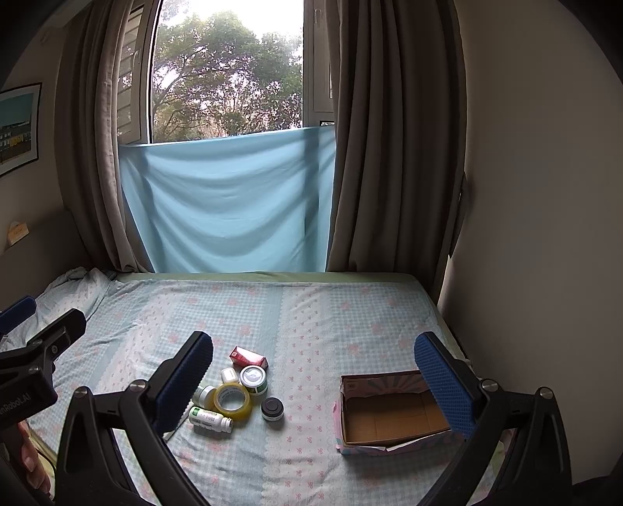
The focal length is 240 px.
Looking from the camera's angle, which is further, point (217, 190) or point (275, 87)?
point (217, 190)

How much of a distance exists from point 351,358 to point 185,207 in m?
1.079

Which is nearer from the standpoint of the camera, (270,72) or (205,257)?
(270,72)

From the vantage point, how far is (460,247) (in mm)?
900

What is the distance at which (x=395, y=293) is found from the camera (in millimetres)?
910

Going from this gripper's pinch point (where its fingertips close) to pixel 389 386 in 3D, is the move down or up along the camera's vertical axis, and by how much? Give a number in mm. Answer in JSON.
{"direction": "down", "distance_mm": 262}

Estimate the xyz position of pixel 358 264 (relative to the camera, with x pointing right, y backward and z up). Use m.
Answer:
(0.209, -1.073, 0.010)

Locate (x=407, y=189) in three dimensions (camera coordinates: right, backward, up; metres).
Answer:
(0.397, -0.903, 0.319)

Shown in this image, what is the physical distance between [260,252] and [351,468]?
1.078 metres

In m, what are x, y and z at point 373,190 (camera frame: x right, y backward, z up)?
(0.244, -0.891, 0.297)

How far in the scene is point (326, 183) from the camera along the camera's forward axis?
108.7cm

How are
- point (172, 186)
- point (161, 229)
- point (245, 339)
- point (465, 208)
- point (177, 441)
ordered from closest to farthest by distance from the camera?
1. point (177, 441)
2. point (245, 339)
3. point (465, 208)
4. point (172, 186)
5. point (161, 229)

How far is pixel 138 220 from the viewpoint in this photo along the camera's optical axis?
1110mm

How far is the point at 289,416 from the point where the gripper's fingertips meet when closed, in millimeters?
509

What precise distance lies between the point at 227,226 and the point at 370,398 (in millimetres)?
1028

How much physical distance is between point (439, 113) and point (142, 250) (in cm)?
167.7

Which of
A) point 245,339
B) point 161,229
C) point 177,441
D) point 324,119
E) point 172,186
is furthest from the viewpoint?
point 161,229

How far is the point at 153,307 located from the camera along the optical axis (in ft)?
2.716

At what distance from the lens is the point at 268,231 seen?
119.8cm

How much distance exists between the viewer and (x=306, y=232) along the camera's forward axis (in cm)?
121.0

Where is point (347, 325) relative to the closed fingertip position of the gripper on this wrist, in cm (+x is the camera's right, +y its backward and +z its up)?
(11.7, -65.0, -16.0)

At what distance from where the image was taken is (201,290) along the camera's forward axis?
925mm

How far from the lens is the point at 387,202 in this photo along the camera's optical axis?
0.933 metres

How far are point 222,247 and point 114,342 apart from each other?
75.6 cm

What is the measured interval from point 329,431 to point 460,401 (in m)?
0.527

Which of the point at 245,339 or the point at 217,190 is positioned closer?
the point at 245,339

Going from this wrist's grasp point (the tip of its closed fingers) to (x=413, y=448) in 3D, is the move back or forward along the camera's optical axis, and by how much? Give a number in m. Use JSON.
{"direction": "forward", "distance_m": 0.254}
